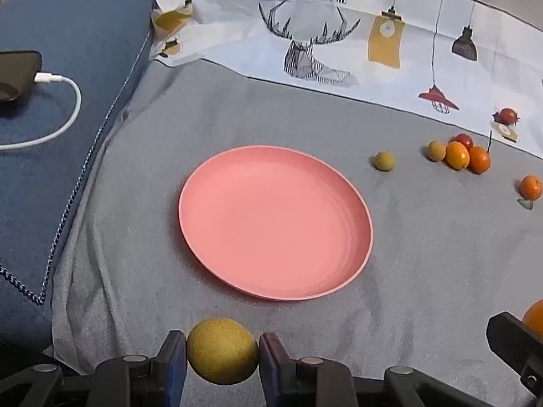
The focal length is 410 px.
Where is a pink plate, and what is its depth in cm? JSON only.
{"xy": [270, 220], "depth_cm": 42.9}
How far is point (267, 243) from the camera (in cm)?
41.1
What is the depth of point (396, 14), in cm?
61.9
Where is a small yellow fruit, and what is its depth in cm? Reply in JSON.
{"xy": [222, 350], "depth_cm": 13.1}
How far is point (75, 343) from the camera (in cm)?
32.3
